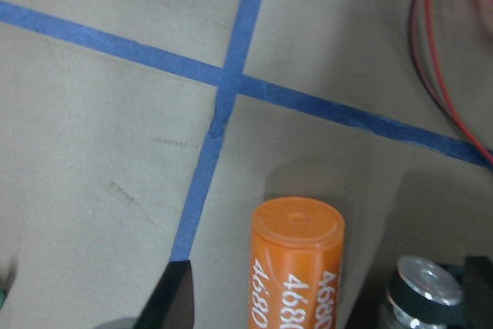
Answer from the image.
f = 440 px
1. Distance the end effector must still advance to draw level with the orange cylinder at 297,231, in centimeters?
5cm
